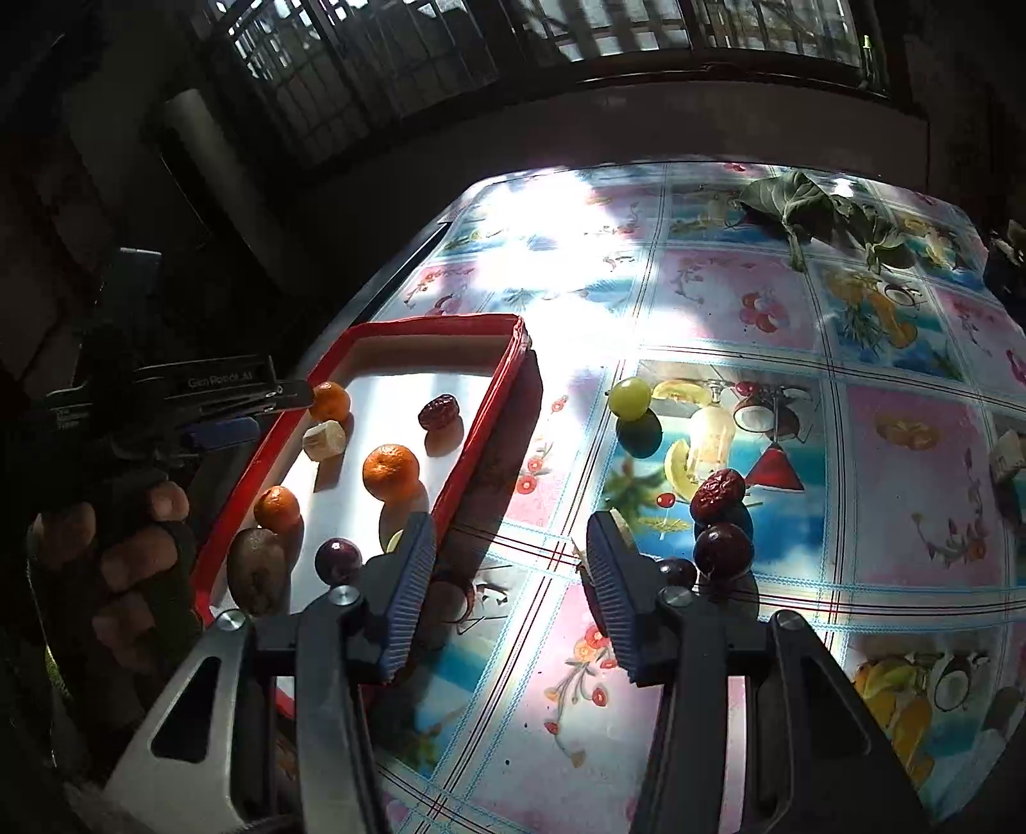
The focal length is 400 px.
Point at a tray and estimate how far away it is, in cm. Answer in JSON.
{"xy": [393, 366], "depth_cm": 33.8}
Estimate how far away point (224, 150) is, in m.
1.108
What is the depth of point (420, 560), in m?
0.099
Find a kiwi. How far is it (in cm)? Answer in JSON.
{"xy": [258, 562], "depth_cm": 20.5}
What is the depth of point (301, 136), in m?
1.389
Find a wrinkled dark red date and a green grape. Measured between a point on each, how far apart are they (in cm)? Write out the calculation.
Wrinkled dark red date: at (721, 491), depth: about 15.9 cm
Green grape: at (632, 395), depth: about 21.1 cm
Offset across the image: about 5.4 cm
Depth offset = 21.1 - 15.9 = 5.2 cm
Total distance = sqrt(offset across the image^2 + depth offset^2) = sqrt(5.4^2 + 5.2^2) = 7.5 cm
